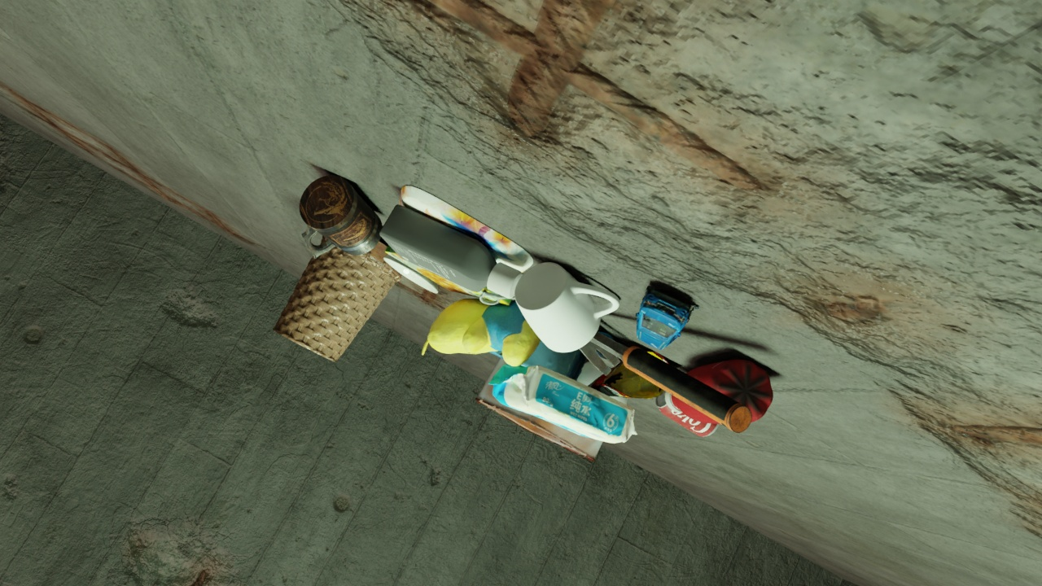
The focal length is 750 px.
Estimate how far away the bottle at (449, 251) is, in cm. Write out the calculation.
Opposite edges: (383, 224), (516, 285)
True span ≈ 17.9 cm
Span in the image = √((516 - 383)² + (285 - 224)²) = 146 px
Distance = focal length × true span / span in the image = 750 × 17.9 / 146 = 92.0 cm
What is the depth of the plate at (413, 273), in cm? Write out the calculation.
Opposite edges: (385, 256), (437, 293)
True span ≈ 10.4 cm
Span in the image = √((437 - 385)² + (293 - 256)²) = 64 px
Distance = focal length × true span / span in the image = 750 × 10.4 / 64 = 121.9 cm
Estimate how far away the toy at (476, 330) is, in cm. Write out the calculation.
Opposite edges: (430, 327), (539, 342)
True span ≈ 16.4 cm
Span in the image = √((539 - 430)² + (342 - 327)²) = 110 px
Distance = focal length × true span / span in the image = 750 × 16.4 / 110 = 111.8 cm
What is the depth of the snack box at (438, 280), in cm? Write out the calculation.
Opposite edges: (386, 253), (510, 303)
True span ≈ 19.3 cm
Span in the image = √((510 - 386)² + (303 - 253)²) = 134 px
Distance = focal length × true span / span in the image = 750 × 19.3 / 134 = 108.0 cm
